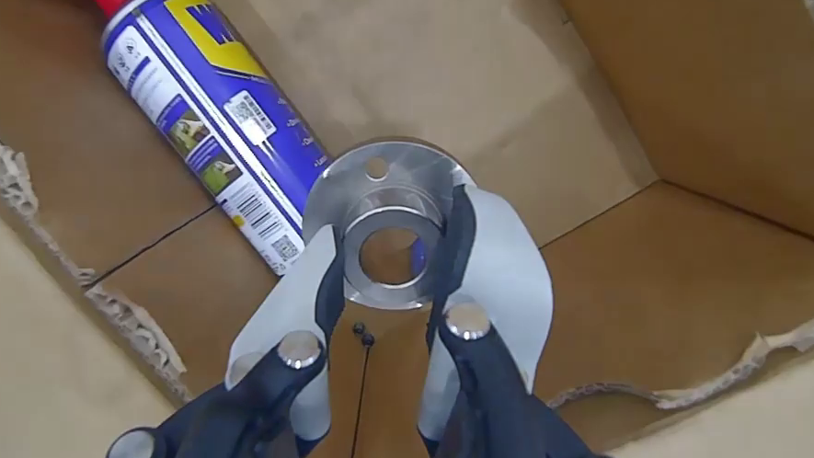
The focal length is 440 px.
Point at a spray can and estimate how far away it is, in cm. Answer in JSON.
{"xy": [168, 43], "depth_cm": 20.7}
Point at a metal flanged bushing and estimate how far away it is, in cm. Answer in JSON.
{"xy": [385, 185], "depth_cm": 12.3}
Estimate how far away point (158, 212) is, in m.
0.20
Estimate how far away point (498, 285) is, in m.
0.09
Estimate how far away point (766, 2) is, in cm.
11.4
